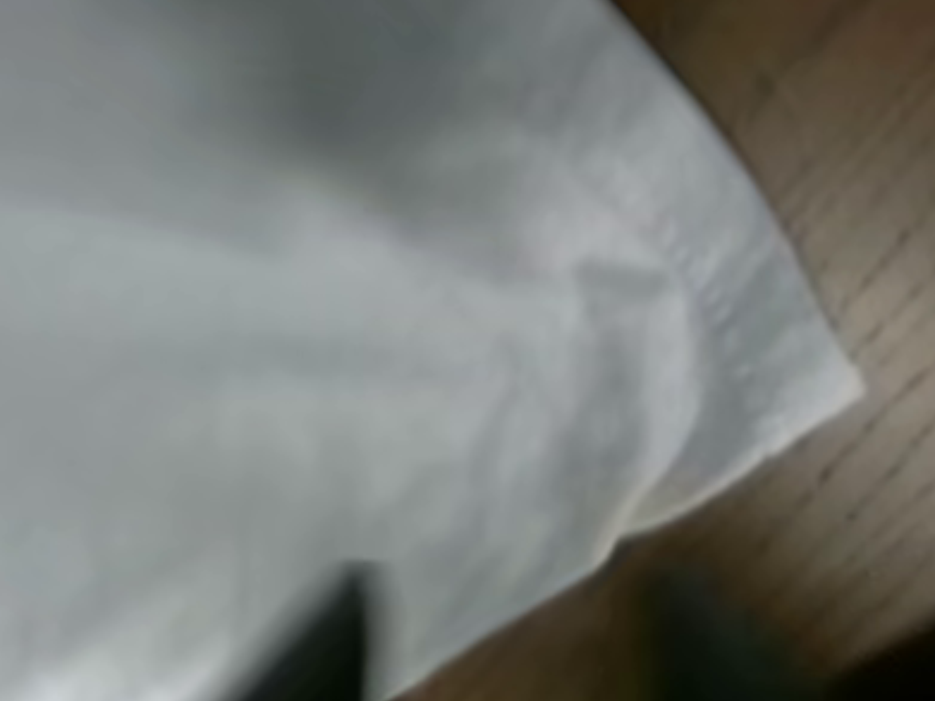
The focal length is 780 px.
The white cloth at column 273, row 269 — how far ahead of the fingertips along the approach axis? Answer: Approx. 6.2cm.
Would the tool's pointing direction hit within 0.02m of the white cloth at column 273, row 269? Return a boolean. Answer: false
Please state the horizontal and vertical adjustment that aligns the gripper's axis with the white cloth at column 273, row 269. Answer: Left by 4.3cm and up by 2.3cm.
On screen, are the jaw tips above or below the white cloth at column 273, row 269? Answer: Below.
